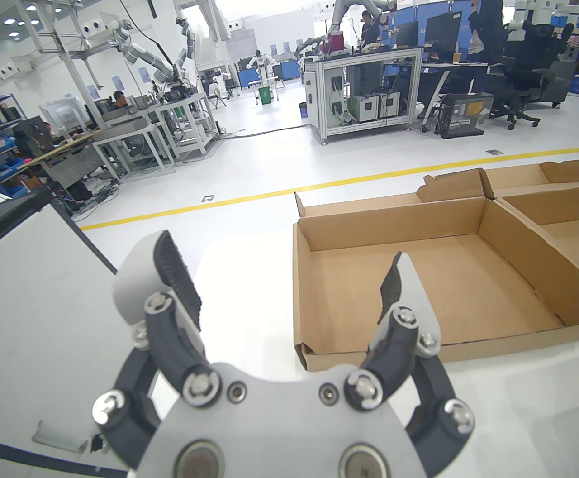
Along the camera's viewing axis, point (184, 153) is 3.81 m out.
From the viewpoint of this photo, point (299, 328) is 0.22 m away.
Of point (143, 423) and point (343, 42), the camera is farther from point (343, 42).
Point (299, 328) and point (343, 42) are 3.49 m apart.
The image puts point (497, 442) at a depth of 0.17 m.
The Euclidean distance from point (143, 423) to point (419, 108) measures 3.98 m.
